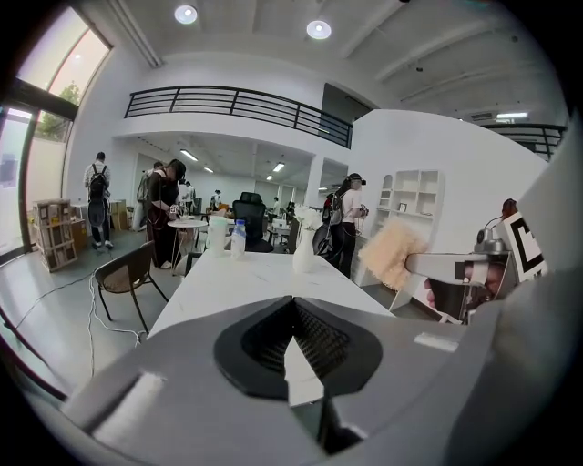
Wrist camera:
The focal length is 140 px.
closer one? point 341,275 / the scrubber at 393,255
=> scrubber at 393,255
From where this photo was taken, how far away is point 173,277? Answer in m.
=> 1.388
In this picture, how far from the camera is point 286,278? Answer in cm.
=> 57.0
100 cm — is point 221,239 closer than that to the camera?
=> yep
